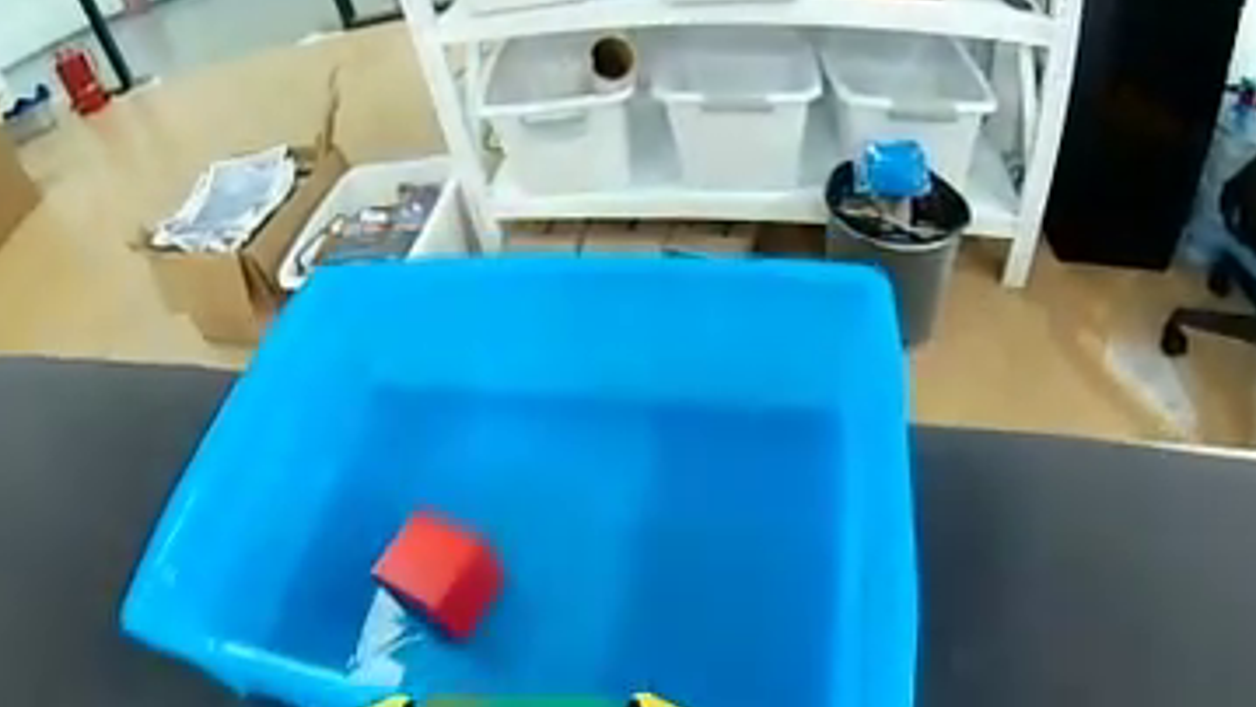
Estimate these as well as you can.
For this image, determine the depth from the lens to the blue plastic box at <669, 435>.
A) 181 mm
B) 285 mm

B

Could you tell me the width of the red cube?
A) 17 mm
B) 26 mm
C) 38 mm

C

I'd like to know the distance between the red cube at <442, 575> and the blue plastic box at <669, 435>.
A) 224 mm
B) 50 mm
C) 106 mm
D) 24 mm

C

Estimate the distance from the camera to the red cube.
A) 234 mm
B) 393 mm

A

